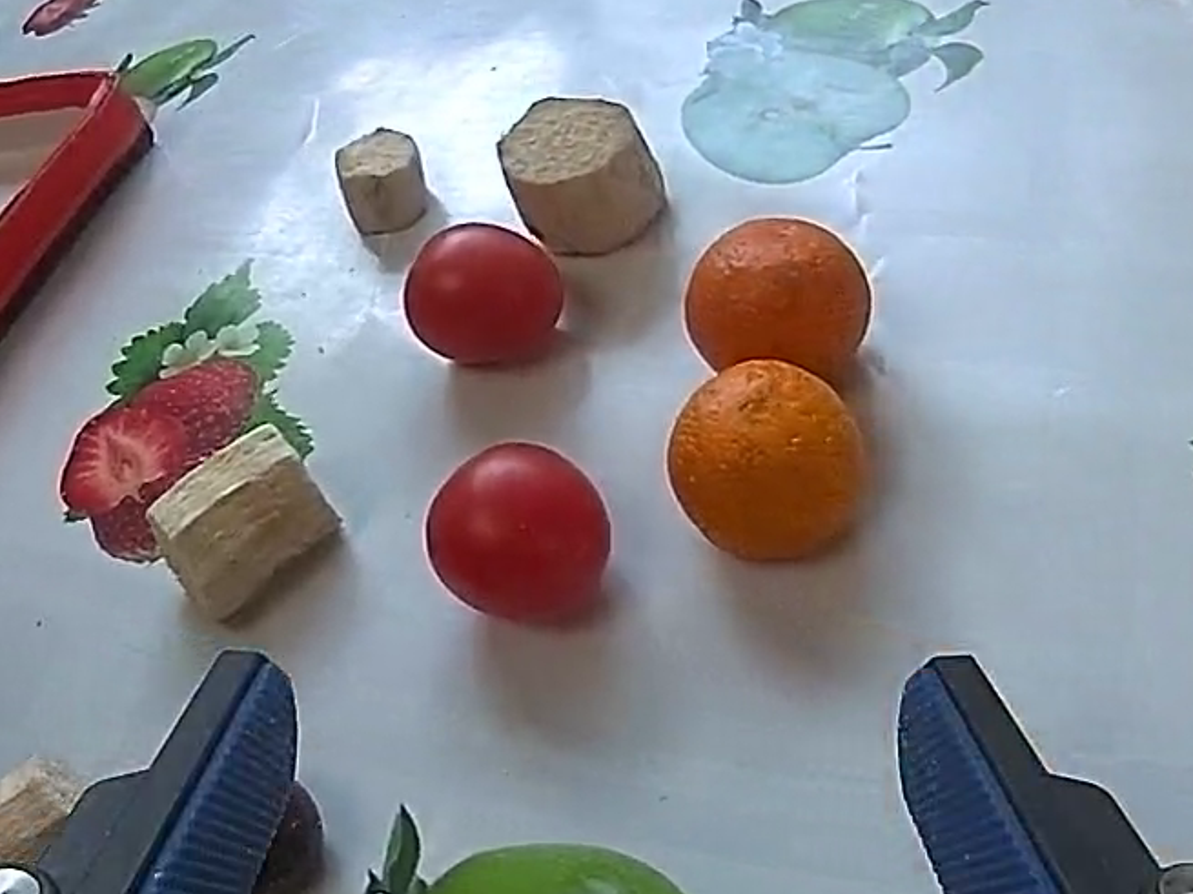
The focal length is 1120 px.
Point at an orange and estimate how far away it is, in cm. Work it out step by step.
Pixel: (767, 452)
Opposite edges: (765, 359), (765, 559)
Apparent span = 559 − 359 = 200 px
Physical span ≈ 3.5 cm
Depth = focal length × physical span ÷ apparent span = 1120 × 3.5 ÷ 200 = 19.6 cm
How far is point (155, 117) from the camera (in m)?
0.389
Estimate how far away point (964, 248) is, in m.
0.240
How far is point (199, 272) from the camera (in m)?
0.310
